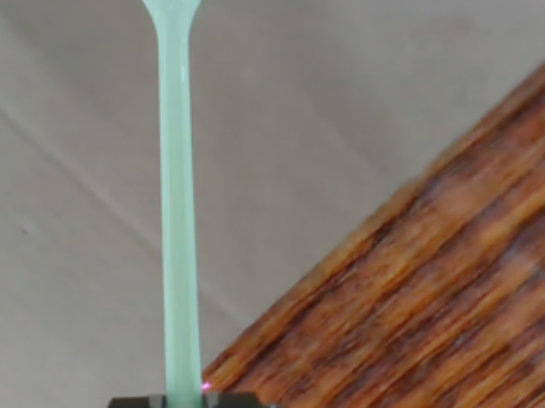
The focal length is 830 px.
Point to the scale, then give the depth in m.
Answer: no scale visible
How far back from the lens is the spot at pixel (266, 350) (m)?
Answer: about 0.377 meters
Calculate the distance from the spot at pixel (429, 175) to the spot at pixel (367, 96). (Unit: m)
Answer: about 0.047 meters
